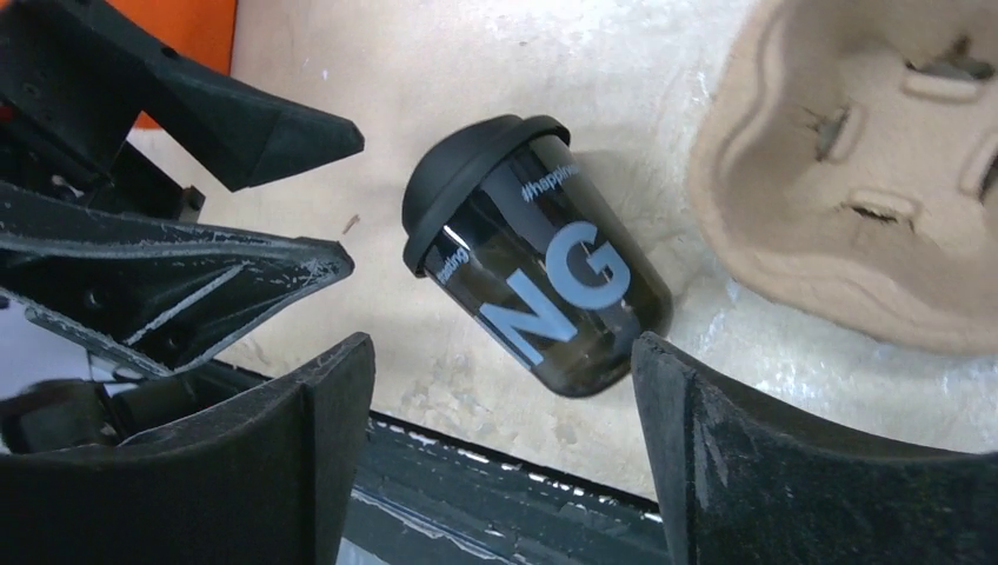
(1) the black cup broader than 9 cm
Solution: Nope
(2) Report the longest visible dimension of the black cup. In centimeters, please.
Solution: Approximately 11.1 cm
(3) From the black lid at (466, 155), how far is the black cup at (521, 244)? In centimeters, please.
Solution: Approximately 3.8 cm
